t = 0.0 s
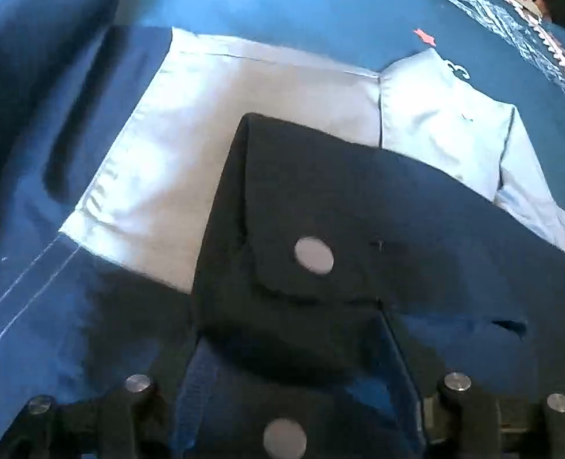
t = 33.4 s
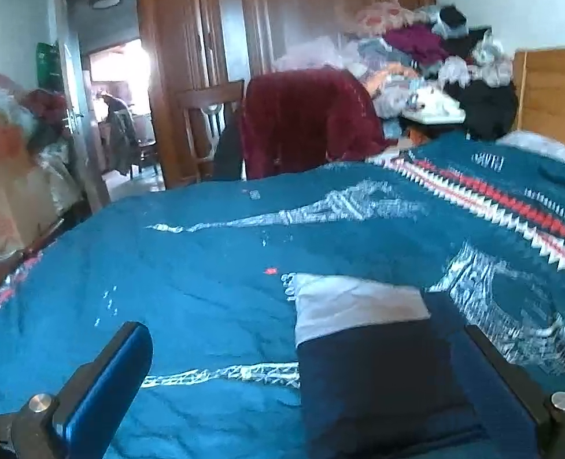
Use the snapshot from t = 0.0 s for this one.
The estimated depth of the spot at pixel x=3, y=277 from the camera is 9.6 cm.
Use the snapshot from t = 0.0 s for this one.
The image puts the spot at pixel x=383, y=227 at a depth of 15.7 cm.
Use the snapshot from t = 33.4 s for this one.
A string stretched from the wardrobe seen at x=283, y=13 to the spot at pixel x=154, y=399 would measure 220.3 cm.
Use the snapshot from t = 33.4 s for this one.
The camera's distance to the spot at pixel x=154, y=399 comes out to 43.5 cm.
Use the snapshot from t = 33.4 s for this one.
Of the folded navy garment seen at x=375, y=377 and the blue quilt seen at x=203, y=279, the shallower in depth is the folded navy garment.
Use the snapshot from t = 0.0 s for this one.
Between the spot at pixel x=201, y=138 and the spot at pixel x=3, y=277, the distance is 10.2 cm.
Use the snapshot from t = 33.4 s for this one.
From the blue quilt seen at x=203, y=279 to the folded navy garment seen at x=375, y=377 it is 42.9 cm.
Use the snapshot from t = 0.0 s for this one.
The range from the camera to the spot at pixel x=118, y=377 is 10.2 cm.
